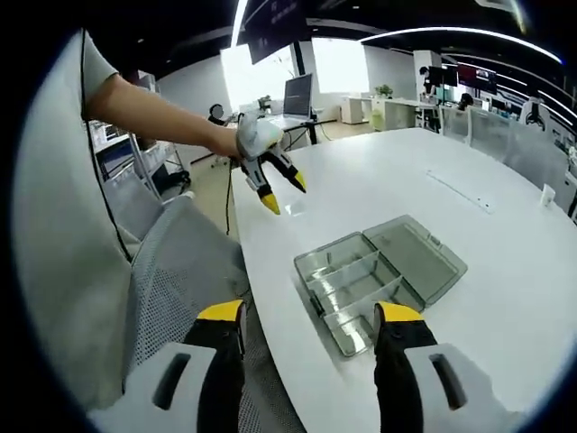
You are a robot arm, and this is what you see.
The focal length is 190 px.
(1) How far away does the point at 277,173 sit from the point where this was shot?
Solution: 64.7 cm
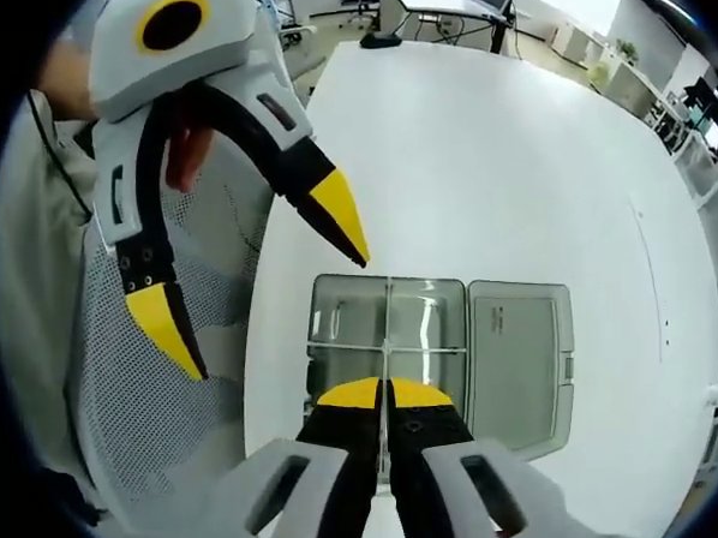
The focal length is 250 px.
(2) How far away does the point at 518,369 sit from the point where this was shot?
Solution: 18.1 cm
